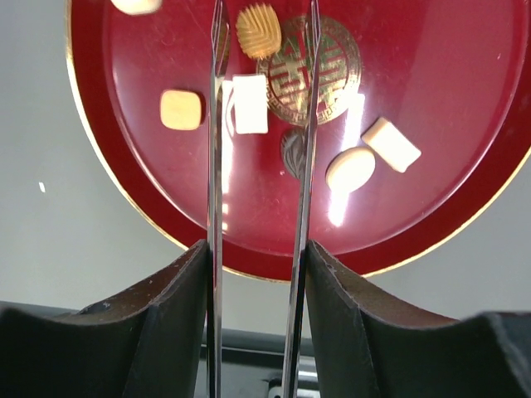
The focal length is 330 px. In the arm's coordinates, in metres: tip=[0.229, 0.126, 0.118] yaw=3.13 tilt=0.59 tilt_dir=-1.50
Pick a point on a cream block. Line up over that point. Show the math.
Cream block: pixel (392, 145)
Going straight down, the gripper lands at: (266, 189)
Offset right in the image ≈ 0.086 m
Offset up in the image ≈ 0.036 m
Image right, in the arm's axes = (cos(yaw), sin(yaw)) = (cos(3.13), sin(3.13)) = (-1.000, 0.012)
Image up, in the arm's axes = (-sin(yaw), cos(yaw)) = (-0.012, -1.000)
Move = offset right × image right + offset up × image up = 0.086 × (-1.000, 0.012) + 0.036 × (-0.012, -1.000) = (-0.086, -0.035) m
Goal = tip + move = (0.229, 0.126) + (-0.086, -0.035) = (0.143, 0.091) m
Distance to move = √((-0.086)² + (-0.035)²) = 0.093 m
Lined up to begin with (within 0.02 m)? 0.093 ≥ 0.02, so no
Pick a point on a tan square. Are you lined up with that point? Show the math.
Tan square: pixel (181, 110)
Going straight down, the gripper lands at: (266, 189)
Offset right in the image ≈ -0.059 m
Offset up in the image ≈ 0.057 m
Image right, in the arm's axes = (cos(yaw), sin(yaw)) = (cos(3.13), sin(3.13)) = (-1.000, 0.012)
Image up, in the arm's axes = (-sin(yaw), cos(yaw)) = (-0.012, -1.000)
Move = offset right × image right + offset up × image up = -0.059 × (-1.000, 0.012) + 0.057 × (-0.012, -1.000) = (0.058, -0.058) m
Goal = tip + move = (0.229, 0.126) + (0.058, -0.058) = (0.287, 0.068) m
Distance to move = √(0.058² + (-0.058)²) = 0.082 m
Lined up (within 0.02 m)? 0.082 ≥ 0.02, so no
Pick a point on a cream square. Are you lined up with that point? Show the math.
Cream square: pixel (250, 103)
Going straight down, the gripper lands at: (266, 189)
Offset right in the image ≈ -0.011 m
Offset up in the image ≈ 0.063 m
Image right, in the arm's axes = (cos(yaw), sin(yaw)) = (cos(3.13), sin(3.13)) = (-1.000, 0.012)
Image up, in the arm's axes = (-sin(yaw), cos(yaw)) = (-0.012, -1.000)
Move = offset right × image right + offset up × image up = -0.011 × (-1.000, 0.012) + 0.063 × (-0.012, -1.000) = (0.010, -0.063) m
Goal = tip + move = (0.229, 0.126) + (0.010, -0.063) = (0.239, 0.063) m
Distance to move = √(0.010² + (-0.063)²) = 0.064 m
Lined up (within 0.02 m)? 0.064 ≥ 0.02, so no
